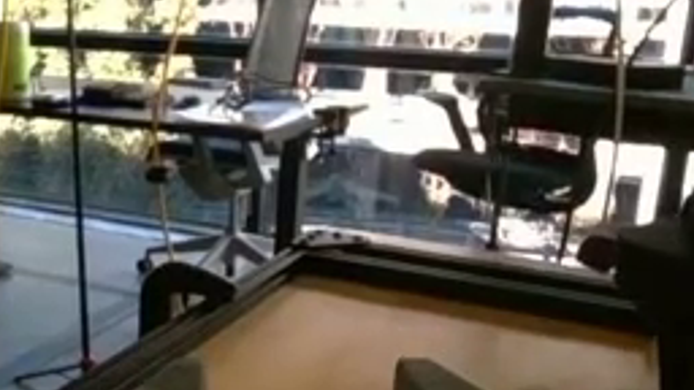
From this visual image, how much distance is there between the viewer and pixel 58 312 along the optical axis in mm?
2840

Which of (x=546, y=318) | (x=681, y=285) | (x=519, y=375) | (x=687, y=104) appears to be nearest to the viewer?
(x=681, y=285)

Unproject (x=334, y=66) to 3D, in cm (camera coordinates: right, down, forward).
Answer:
(-5.8, -46.6, 327.2)

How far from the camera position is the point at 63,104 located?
217.9cm

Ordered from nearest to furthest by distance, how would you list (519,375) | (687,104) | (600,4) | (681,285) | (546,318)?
(681,285)
(519,375)
(546,318)
(687,104)
(600,4)

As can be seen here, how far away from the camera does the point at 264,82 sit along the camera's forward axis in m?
2.90

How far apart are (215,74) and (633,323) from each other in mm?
2788

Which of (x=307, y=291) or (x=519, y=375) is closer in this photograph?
(x=519, y=375)

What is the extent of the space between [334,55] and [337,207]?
0.56 m

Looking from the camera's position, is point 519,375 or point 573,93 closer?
point 519,375

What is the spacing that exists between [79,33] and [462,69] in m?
1.53

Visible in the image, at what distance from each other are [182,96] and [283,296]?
1779 mm

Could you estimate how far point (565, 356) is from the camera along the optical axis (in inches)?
27.59

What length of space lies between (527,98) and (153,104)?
127.1cm

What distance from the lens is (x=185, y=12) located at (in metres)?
3.38

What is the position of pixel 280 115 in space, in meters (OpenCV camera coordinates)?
(-0.177, -0.204, 2.275)

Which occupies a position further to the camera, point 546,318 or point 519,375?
point 546,318

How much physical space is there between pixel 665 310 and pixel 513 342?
18.8 centimetres

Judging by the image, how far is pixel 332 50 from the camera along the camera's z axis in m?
3.27

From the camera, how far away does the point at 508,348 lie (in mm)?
702

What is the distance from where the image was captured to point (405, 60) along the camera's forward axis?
3206 millimetres

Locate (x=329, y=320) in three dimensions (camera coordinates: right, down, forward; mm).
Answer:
(-16, 104, 725)

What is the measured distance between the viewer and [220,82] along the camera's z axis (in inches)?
118.62
